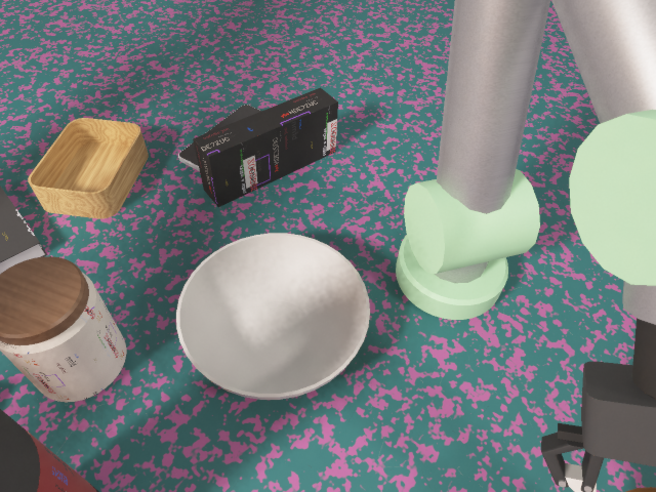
Between the tray @ 89,168 and the bowl @ 273,316, which is nearer the lens?
It looks like the bowl is nearer.
what's the real distance the jar @ 58,329 to the box @ 267,146
In centimetres, please.
31.1 cm
Compared with the box @ 267,146, is the jar @ 58,329 closer to the camera? Answer yes or no.
Yes
Say the depth of point 134,183. In centimetres, please.
I'd say 63.9 cm.
Depth to point 314,339, please. In centimetres, please.
Around 50.3 cm.
